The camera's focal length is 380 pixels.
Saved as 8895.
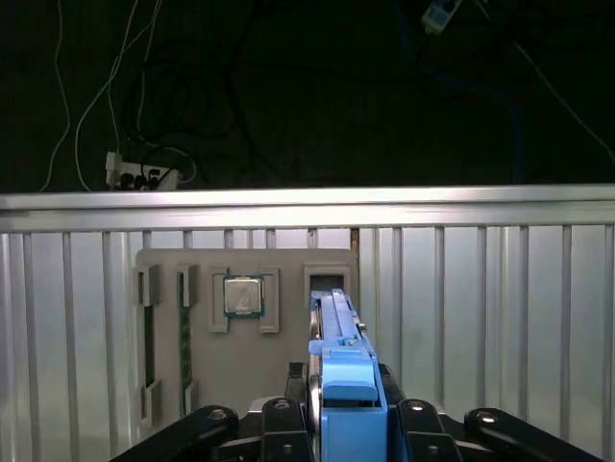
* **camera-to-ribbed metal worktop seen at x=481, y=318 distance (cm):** 36.1
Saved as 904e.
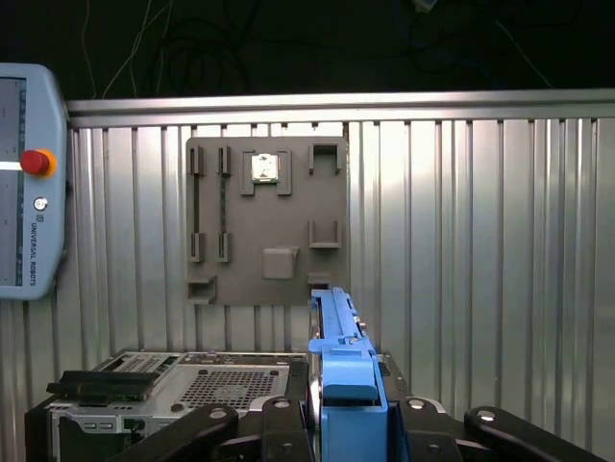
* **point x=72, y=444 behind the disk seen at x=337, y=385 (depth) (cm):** 23.7
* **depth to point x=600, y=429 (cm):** 50.2
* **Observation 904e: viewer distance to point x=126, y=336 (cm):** 51.4
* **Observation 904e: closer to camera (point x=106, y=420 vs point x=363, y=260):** point x=106, y=420
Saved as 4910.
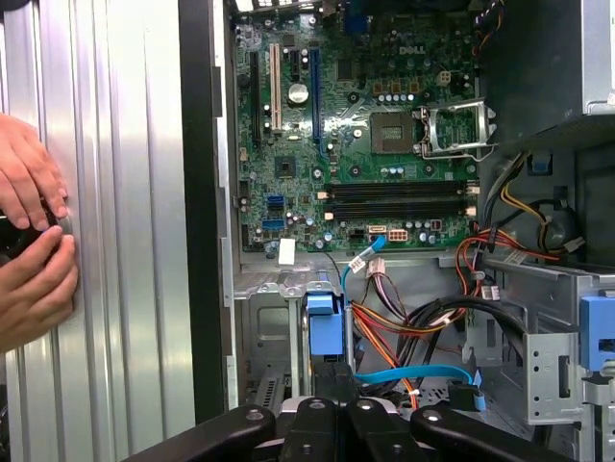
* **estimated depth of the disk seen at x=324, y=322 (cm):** 25.2
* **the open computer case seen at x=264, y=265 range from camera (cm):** 40.5
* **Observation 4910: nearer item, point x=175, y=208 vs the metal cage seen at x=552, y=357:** metal cage seen at x=552, y=357
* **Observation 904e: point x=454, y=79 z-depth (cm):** 131.4
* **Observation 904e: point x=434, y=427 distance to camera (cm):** 9.9
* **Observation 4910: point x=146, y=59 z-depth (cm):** 40.7
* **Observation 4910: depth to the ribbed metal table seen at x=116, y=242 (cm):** 41.4
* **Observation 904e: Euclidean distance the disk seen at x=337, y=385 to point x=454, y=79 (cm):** 142.8
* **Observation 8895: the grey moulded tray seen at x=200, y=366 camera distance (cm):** 35.9
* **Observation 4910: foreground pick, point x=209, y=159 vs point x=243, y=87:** point x=209, y=159
